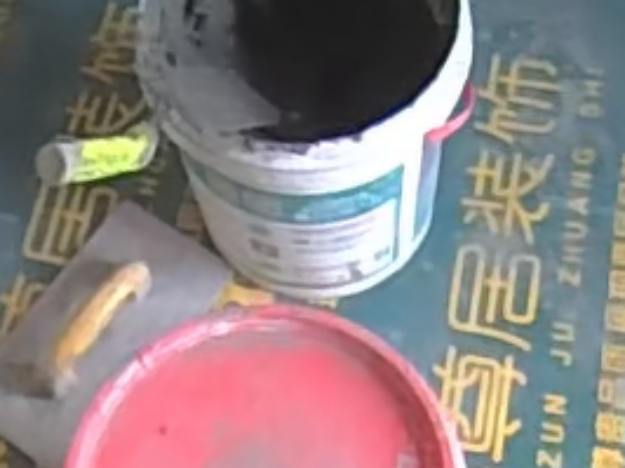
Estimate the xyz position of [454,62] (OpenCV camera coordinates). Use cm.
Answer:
(12.9, -15.5, 121.3)

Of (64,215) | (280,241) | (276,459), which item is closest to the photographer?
(276,459)

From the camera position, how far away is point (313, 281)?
56.00 inches

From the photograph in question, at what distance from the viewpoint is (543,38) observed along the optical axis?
1.632 m

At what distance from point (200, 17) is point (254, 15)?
6.6 cm

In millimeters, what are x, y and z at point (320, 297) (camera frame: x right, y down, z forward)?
(9, 70, 1504)

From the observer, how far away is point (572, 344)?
1.456 meters

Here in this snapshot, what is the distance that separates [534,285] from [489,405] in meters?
0.146

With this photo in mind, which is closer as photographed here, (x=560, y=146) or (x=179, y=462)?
(x=179, y=462)

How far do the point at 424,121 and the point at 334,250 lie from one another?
213mm

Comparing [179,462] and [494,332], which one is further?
[494,332]

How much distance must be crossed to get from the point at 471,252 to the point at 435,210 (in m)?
0.064

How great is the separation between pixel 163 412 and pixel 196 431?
3.2 centimetres

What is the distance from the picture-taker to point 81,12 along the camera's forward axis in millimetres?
1652

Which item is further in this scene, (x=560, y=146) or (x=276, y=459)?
(x=560, y=146)

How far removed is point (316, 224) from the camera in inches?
52.11

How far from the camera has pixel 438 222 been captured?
1526 mm

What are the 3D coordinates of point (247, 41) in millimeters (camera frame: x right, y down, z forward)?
(-68, -201, 1396)

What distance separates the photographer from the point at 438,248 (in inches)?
59.46

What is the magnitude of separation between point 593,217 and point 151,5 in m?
0.566

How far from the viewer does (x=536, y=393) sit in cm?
144.0

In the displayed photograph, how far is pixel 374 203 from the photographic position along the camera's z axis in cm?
128.8

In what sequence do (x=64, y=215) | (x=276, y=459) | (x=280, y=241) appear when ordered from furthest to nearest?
(x=64, y=215) > (x=280, y=241) > (x=276, y=459)
